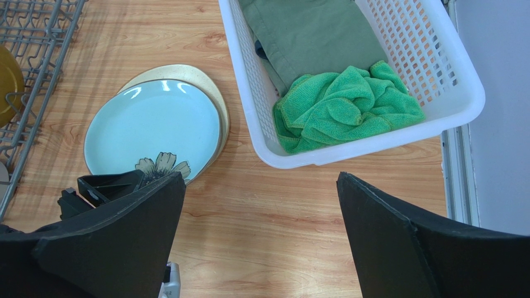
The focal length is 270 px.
<question>Is the pale teal plate at (153, 133)'s pixel x-coordinate greater than half the image width?</question>
<answer>no</answer>
<question>Relative to the basket at (411, 24), is steering to the right a move away from or toward it?</question>
<answer>toward</answer>
